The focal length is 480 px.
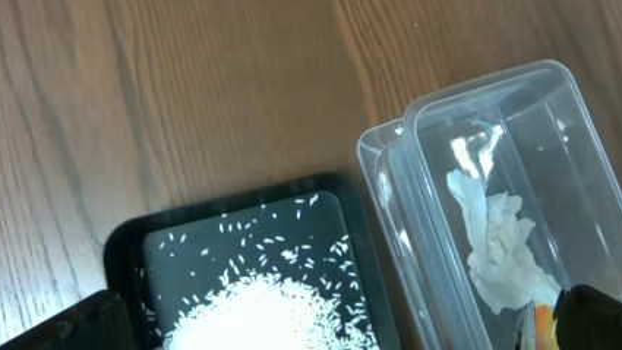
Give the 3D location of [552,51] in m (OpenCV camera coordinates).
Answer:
(0.241, -0.122, 0.452)

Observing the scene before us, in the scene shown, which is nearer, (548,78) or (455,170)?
(548,78)

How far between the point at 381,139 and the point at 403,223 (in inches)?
2.89

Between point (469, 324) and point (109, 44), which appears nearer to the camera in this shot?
point (469, 324)

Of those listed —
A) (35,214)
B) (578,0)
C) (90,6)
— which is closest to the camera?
(35,214)

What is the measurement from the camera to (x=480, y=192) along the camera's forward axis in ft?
1.248

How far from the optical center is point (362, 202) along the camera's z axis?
0.399m

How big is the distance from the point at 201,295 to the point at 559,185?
0.981 feet

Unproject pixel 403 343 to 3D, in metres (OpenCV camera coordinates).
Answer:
(0.075, 0.135, 0.388)

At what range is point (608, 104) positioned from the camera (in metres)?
0.453

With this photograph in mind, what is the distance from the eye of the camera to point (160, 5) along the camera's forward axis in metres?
0.407

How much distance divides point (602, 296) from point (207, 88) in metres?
0.361

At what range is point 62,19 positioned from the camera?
395 mm

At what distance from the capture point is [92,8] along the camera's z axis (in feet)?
1.311

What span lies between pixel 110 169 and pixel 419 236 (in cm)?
25.3

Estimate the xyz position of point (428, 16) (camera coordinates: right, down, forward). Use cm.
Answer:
(11.2, -15.1, 43.9)

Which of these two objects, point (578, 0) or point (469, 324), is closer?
point (469, 324)

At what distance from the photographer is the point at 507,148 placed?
41.2 cm

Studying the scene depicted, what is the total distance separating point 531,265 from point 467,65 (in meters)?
0.189

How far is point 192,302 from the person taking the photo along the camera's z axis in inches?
14.70

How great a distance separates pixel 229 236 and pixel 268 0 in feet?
0.685

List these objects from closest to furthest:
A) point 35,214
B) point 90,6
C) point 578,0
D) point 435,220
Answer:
point 435,220 < point 35,214 < point 90,6 < point 578,0

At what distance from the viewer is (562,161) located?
363mm
